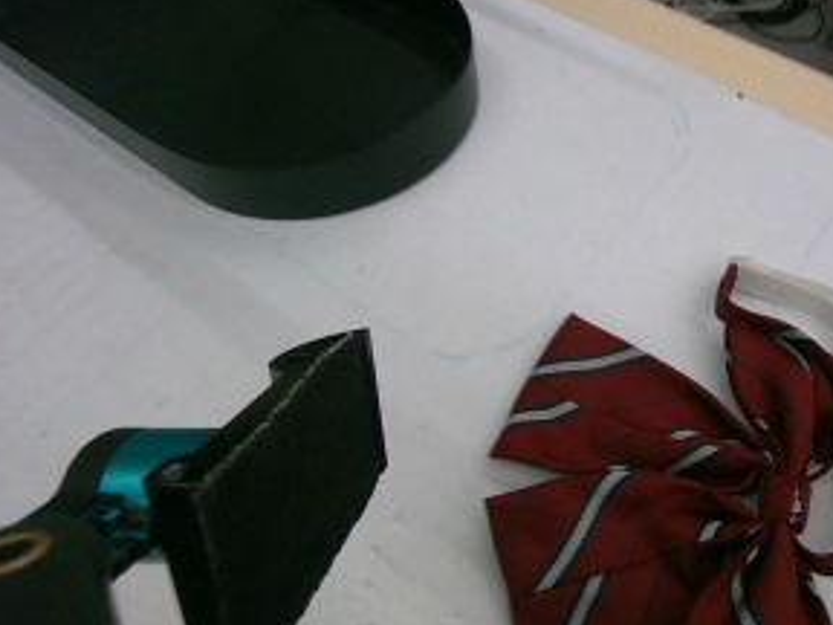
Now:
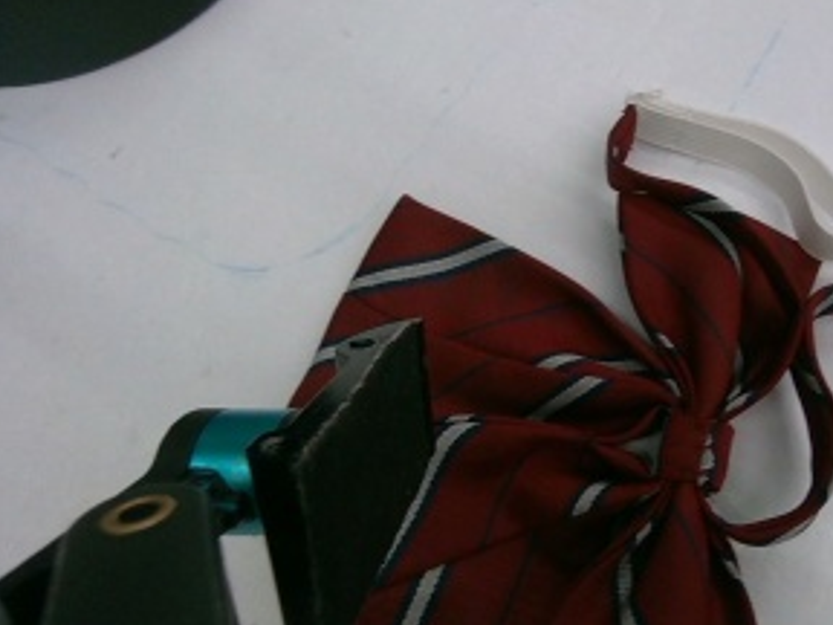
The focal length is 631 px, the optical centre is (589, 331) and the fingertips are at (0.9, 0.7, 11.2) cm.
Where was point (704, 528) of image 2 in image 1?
[794, 555]
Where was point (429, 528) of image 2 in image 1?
[593, 545]
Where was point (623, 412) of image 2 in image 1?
[732, 472]
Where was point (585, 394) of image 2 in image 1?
[705, 458]
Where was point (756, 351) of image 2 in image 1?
[824, 438]
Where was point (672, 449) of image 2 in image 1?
[770, 498]
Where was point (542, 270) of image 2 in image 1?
[670, 371]
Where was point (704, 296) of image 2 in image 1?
[788, 395]
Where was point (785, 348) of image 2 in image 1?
out of view
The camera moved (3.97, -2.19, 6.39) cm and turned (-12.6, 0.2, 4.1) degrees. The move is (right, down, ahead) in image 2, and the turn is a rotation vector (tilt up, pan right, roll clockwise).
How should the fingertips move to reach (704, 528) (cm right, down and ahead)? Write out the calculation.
Match in image 1: (794, 555)
Lens distortion: small
With the camera's turn undone = (794, 555) rotated by (12.6, -0.2, -4.1) degrees = (792, 394)
Parallax in y = 394 - 528 = -134 px
Pixels from centre = 394 - 331 = 63 px
Depth = (focal length * move down - pixels from centre * move ahead) / parallax = (631 * (-2.19) - 63 * 6.39) / (-134) = (-1381.89 - 402.57) / (-134) = -1784.46 / (-134) = 13.3 cm
Right of the camera = (x - centre x) * depth / focal length = (704 - 589) * 13.3 / 631 = 2.4 cm
Down from the camera = (y - centre y) * depth / focal length = (528 - 331) * 13.3 / 631 = 4.2 cm
Offset = (right, down, depth) - fingertips = (2.4, 4.2, 13.3) - (0.9, 0.7, 11.2) = (1.5, 3.5, 2.1) cm
Would closing now pinch that exact spot? no
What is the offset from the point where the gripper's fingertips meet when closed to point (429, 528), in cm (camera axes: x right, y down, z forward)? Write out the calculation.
Match in image 1: (593, 545)
Lens distortion: small
With the camera's turn undone = (593, 545) rotated by (12.6, -0.2, -4.1) degrees = (600, 398)
Parallax in x = 600 - 429 = 171 px
Pixels from centre = 600 - 589 = 11 px
Depth = (focal length * move right - pixels from centre * move ahead) / parallax = (631 * 3.97 - 11 * 6.39) / 171 = (2505.07 - 70.29) / 171 = 2434.78 / 171 = 14.2 cm
Right of the camera = (x - centre x) * depth / focal length = (429 - 589) * 14.2 / 631 = -3.6 cm
Down from the camera = (y - centre y) * depth / focal length = (528 - 331) * 14.2 / 631 = 4.4 cm
Offset = (right, down, depth) - fingertips = (-3.6, 4.4, 14.2) - (0.9, 0.7, 11.2) = (-4.5, 3.7, 3.0) cm
Would closing now pinch that exact spot? no
